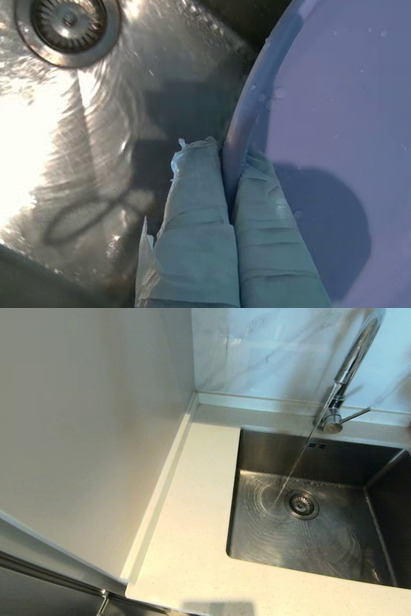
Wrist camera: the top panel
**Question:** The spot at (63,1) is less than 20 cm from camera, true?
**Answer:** no

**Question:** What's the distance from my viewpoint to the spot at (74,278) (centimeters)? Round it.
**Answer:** about 44 cm

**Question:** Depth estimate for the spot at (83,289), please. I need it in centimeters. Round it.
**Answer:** about 45 cm

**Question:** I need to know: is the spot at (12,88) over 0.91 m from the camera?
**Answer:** no

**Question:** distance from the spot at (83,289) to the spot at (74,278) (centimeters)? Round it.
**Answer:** about 2 cm

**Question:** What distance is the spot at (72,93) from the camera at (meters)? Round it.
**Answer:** about 0.45 m

